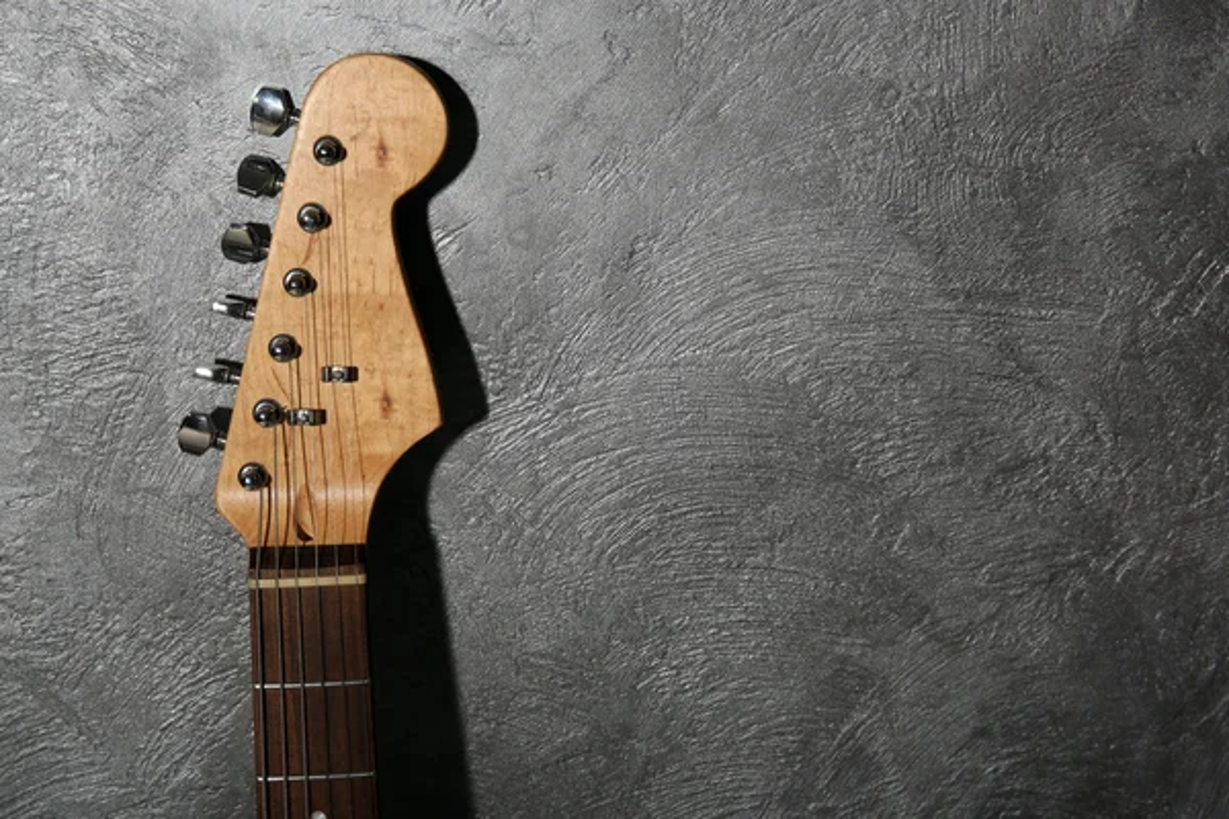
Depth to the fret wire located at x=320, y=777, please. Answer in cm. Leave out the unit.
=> 81.8
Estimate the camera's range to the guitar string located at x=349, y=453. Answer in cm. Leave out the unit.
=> 80.9
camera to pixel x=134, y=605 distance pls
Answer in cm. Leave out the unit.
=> 85.9
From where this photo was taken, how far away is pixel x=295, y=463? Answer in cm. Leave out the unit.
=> 80.9
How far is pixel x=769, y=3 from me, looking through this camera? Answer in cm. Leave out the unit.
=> 84.9
